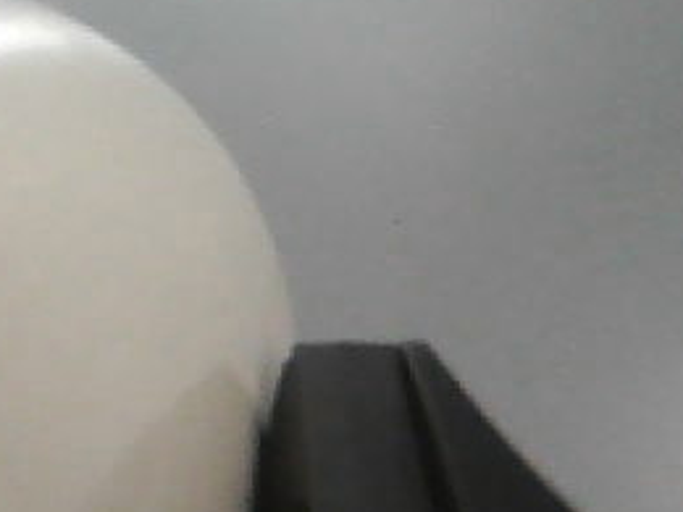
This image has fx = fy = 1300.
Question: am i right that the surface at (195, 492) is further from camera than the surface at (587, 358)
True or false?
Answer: False

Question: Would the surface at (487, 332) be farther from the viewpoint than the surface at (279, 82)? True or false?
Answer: False

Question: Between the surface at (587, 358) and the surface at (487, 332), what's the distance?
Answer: 0.10 m

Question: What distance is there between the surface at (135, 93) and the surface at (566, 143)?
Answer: 1.52 m

